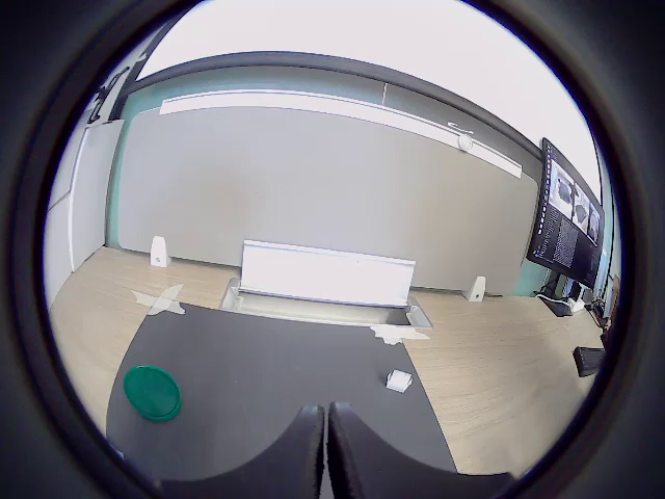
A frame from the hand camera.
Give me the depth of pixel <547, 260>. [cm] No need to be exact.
57 cm
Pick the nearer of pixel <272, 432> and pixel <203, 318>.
pixel <272, 432>
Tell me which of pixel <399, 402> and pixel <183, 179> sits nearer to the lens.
pixel <399, 402>
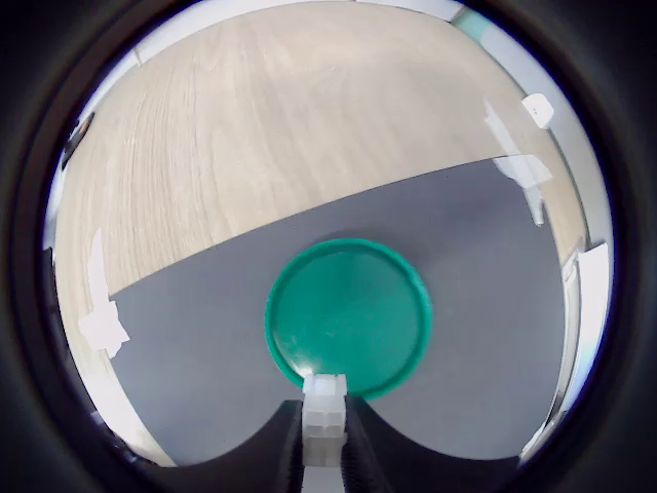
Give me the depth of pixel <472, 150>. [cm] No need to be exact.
18 cm
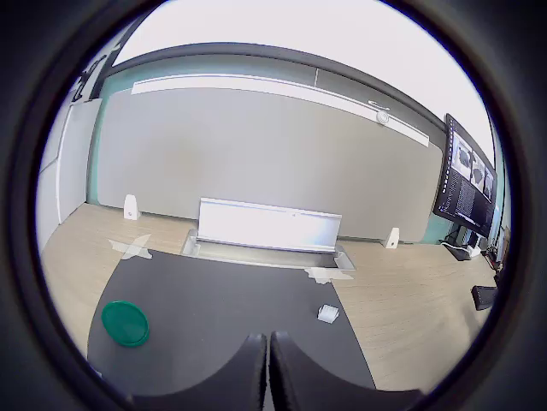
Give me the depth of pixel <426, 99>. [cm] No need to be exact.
47 cm
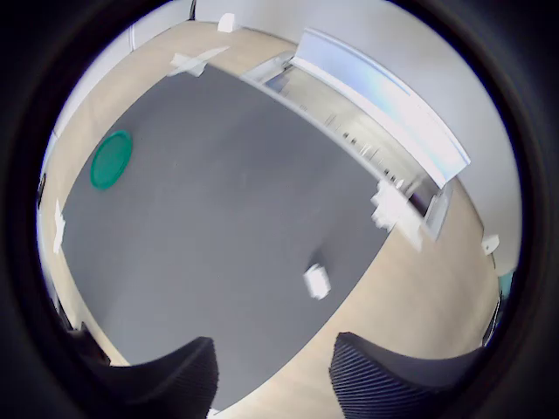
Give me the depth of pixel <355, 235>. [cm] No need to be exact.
25 cm
